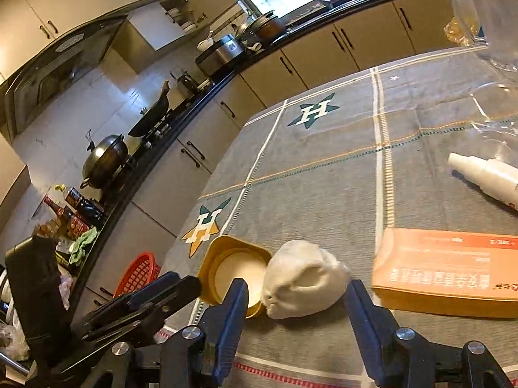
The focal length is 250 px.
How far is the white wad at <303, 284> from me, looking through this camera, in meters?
0.154 meters.
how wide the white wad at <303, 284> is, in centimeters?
5.4 centimeters.
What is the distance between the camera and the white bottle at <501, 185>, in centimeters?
13.7 centimeters.
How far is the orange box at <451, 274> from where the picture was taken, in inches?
4.9 inches.
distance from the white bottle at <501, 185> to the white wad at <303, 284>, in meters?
0.162 meters.
